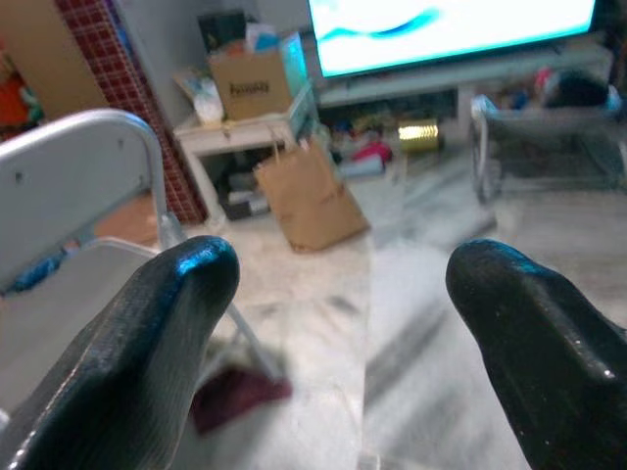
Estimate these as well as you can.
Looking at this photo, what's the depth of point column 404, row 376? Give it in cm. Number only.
95.0
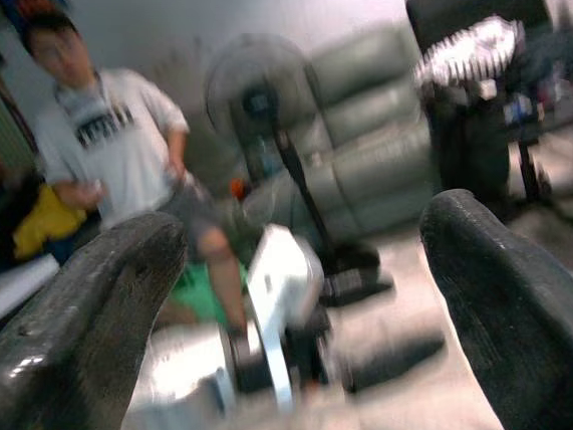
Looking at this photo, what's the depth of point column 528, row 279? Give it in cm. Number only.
6.7
